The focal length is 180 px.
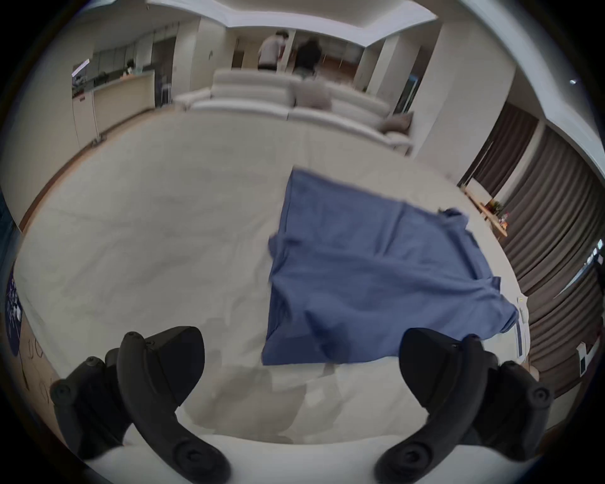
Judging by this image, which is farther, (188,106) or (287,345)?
(188,106)

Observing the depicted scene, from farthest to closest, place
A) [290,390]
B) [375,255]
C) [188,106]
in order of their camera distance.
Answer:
[188,106] > [375,255] > [290,390]

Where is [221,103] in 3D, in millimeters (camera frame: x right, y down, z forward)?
(-888, -1537, 1444)

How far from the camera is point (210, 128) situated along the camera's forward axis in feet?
1.670

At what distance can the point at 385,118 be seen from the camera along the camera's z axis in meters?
1.637

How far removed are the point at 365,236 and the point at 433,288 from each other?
6.03 inches

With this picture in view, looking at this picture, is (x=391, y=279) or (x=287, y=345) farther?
(x=391, y=279)

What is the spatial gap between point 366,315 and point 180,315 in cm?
22.2

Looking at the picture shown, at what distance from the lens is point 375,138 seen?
5.047 feet

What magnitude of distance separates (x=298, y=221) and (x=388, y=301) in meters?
0.182

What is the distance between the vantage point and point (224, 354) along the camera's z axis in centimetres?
14.9

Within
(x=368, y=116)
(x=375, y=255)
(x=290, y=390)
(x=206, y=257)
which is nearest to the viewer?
(x=290, y=390)

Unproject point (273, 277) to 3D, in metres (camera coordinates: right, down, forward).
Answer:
(-0.035, 0.042, 0.214)

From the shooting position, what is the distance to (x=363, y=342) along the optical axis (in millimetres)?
183

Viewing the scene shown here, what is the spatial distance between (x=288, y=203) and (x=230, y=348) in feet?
0.785

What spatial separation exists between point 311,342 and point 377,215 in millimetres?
273

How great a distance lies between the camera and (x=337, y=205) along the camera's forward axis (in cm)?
33.6

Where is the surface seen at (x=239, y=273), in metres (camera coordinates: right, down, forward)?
(-0.077, 0.038, 0.209)

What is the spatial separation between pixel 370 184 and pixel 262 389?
0.478m

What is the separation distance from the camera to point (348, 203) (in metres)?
0.349

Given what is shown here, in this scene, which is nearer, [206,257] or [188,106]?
[206,257]

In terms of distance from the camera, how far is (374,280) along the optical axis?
243 millimetres

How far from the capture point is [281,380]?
147mm
